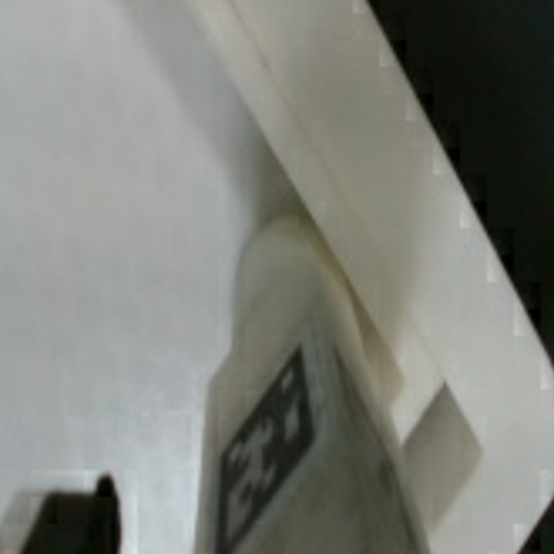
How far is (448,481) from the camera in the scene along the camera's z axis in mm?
135

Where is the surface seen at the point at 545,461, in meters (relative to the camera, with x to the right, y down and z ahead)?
(0.068, 0.026, 0.133)

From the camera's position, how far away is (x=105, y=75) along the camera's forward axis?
13.6 cm

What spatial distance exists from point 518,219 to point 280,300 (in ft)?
0.25

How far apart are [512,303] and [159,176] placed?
90 mm

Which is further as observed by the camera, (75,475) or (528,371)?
(75,475)

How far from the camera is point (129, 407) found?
0.15 metres

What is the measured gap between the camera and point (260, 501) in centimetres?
8.4

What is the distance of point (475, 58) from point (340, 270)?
5.2cm

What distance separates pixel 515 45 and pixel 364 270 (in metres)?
0.06

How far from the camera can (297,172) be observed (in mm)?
116

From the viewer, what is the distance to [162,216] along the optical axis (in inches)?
5.63

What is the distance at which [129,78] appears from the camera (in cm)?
13.6

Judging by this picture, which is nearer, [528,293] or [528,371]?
[528,371]

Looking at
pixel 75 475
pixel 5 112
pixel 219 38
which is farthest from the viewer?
pixel 75 475

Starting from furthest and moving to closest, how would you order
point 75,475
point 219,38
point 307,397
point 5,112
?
point 75,475, point 5,112, point 219,38, point 307,397

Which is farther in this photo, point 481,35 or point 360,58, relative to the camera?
point 481,35

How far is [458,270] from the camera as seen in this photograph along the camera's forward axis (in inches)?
4.76

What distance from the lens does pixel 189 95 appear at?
5.41 inches

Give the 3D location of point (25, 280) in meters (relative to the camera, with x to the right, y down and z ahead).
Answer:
(-0.067, 0.000, 0.145)

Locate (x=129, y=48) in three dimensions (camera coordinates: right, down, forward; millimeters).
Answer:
(-37, -32, 135)

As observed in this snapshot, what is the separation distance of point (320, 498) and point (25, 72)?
0.10 m

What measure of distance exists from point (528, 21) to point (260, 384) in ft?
0.31
